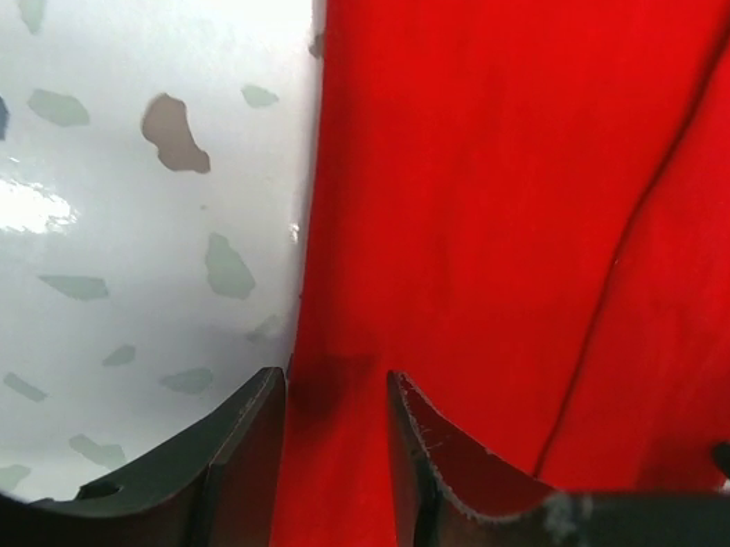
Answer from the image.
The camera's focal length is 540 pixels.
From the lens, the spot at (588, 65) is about 15.4 centimeters away.
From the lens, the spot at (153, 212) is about 13.0 centimeters away.
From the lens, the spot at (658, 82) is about 16.4 centimeters away.
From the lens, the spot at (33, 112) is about 11.4 centimeters away.
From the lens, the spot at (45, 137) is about 11.7 centimeters away.
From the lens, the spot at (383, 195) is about 14.5 centimeters away.
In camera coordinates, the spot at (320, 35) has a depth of 12.9 centimeters.
